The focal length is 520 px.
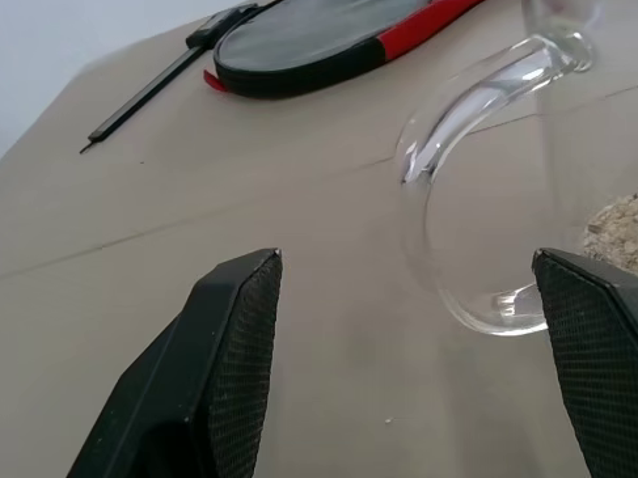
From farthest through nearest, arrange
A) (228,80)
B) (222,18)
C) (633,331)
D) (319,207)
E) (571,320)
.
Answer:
1. (222,18)
2. (228,80)
3. (319,207)
4. (571,320)
5. (633,331)

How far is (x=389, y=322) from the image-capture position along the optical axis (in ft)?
0.483

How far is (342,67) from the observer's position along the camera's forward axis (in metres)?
0.308

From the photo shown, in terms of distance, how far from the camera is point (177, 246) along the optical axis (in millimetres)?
235

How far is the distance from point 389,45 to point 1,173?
320 mm

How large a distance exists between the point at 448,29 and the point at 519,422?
0.267 m

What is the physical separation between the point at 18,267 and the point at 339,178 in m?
0.178

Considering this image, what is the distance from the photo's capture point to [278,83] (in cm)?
32.0

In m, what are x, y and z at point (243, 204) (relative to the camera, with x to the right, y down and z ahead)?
(-0.034, -0.016, 0.241)

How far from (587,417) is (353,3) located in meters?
0.353

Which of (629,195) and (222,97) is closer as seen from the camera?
(629,195)

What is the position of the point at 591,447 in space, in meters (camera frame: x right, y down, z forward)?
(0.041, 0.032, 0.076)

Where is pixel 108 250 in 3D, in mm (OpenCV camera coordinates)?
(-100, 6, 256)

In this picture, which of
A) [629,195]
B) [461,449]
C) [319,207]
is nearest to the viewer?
[461,449]

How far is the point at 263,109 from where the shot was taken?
32.4cm

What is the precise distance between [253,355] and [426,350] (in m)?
0.071

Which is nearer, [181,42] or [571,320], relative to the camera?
[571,320]

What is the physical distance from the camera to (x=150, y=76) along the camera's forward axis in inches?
18.60

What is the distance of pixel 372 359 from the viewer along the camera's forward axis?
14.1cm

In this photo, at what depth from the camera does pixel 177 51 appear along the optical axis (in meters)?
0.503

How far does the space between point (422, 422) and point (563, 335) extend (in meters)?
0.047

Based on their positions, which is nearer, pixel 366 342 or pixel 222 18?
pixel 366 342

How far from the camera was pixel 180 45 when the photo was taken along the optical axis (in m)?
0.518
